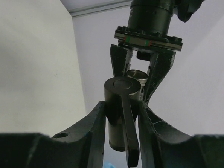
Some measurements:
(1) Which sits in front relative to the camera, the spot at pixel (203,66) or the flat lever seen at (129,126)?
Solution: The flat lever seen at (129,126), it seems.
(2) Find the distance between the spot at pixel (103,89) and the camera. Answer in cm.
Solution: The depth is 75.5 cm.
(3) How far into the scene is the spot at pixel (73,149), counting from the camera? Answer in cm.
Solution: Its depth is about 4.8 cm.
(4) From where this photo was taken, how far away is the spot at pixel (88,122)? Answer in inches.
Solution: It's 3.7 in away.
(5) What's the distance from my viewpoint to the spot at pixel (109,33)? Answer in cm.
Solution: I'd say 78.0 cm.
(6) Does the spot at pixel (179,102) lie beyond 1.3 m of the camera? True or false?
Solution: False.
